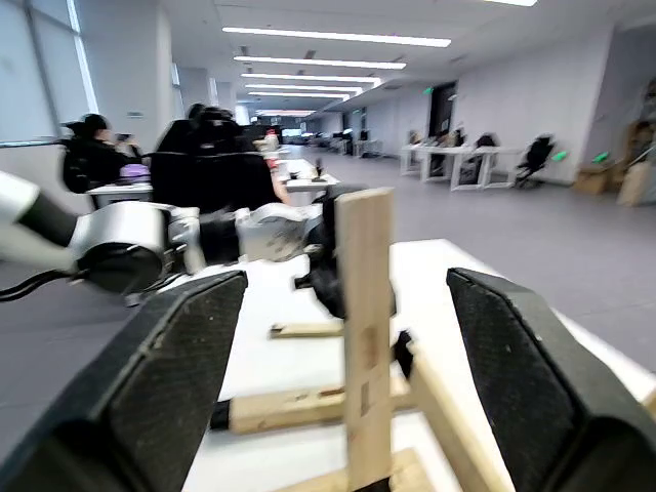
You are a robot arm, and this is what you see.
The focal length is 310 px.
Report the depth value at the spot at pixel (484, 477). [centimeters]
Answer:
20.3 cm.
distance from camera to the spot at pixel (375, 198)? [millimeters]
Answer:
190 mm.
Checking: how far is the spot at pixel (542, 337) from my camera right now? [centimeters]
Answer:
6.0 cm.
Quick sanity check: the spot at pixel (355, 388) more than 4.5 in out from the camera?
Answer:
Yes.
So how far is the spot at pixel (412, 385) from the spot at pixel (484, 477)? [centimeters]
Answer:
7.7 cm.
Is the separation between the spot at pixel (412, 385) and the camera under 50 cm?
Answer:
Yes.
